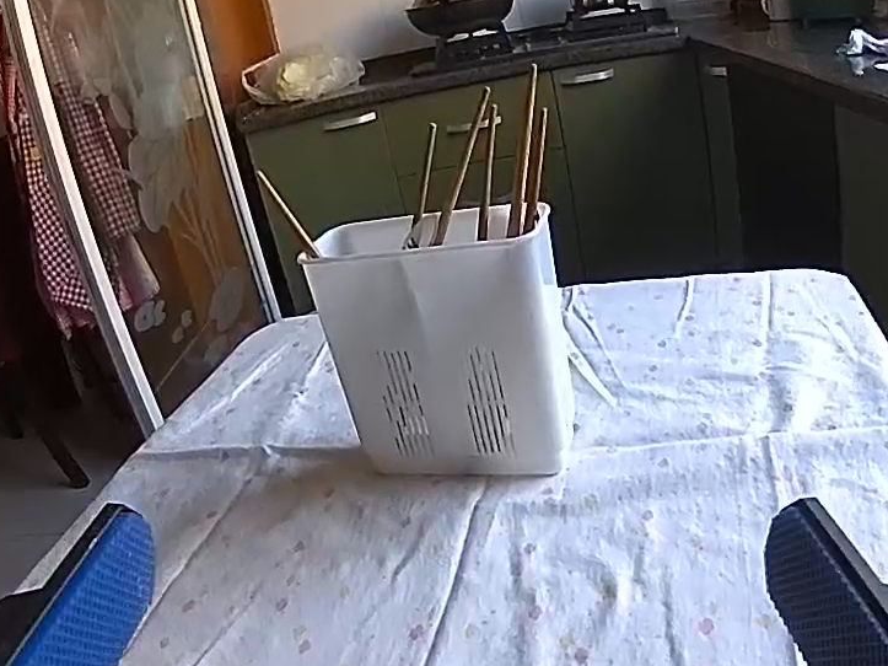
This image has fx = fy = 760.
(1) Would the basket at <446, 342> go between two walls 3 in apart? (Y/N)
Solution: N
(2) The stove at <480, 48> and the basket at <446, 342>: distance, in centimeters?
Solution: 189.2 cm
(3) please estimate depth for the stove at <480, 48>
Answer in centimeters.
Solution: 215.3 cm
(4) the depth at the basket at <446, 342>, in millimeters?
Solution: 434 mm
